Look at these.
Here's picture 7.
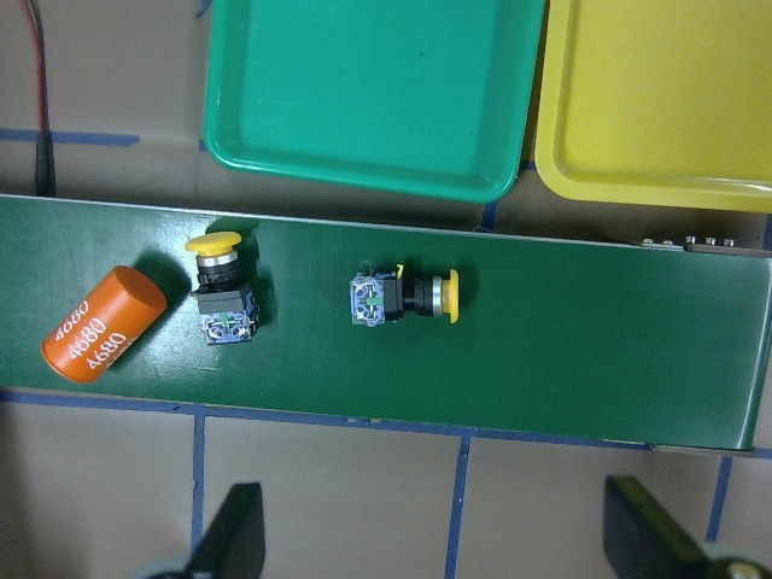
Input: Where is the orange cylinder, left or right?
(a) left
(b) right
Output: (a)
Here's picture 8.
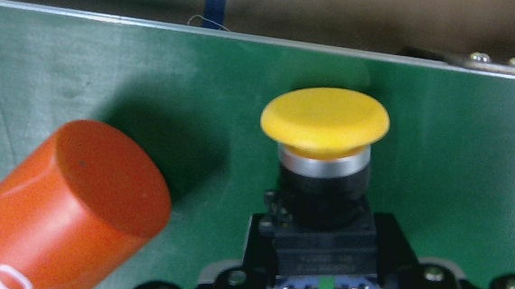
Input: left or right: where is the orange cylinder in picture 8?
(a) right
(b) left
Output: (b)
